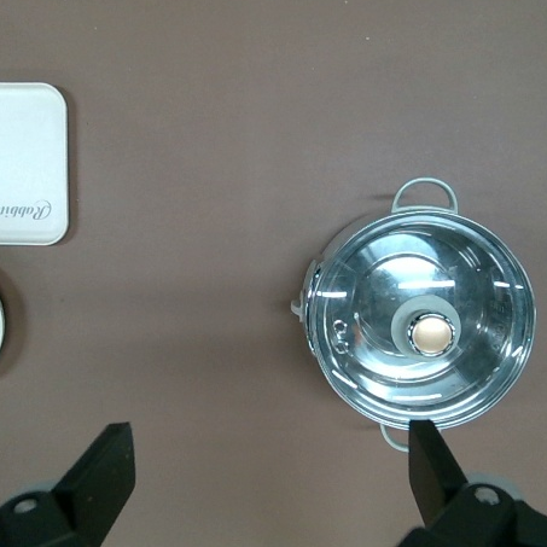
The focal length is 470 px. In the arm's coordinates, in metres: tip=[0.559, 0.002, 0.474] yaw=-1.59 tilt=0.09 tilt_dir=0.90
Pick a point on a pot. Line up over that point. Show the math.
Pot: pixel (415, 308)
Where the gripper would land: (313, 293)
Offset right in the picture ≈ 0.105 m
Offset up in the picture ≈ -0.010 m
Picture right, in the arm's axes = (cos(yaw), sin(yaw)) = (cos(-1.59), sin(-1.59)) = (-0.019, -1.000)
Picture up, in the arm's axes = (-sin(yaw), cos(yaw)) = (1.000, -0.019)
Move = offset right × picture right + offset up × picture up = 0.105 × (-0.019, -1.000) + (-0.010) × (1.000, -0.019) = (-0.012, -0.105) m
Target = tip + move = (0.559, 0.002) + (-0.012, -0.105) = (0.547, -0.103) m
Length of the move = √((-0.012)² + (-0.105)²) = 0.106 m
Lined up before the move (within 0.02 m)? 0.106 ≥ 0.02, so no
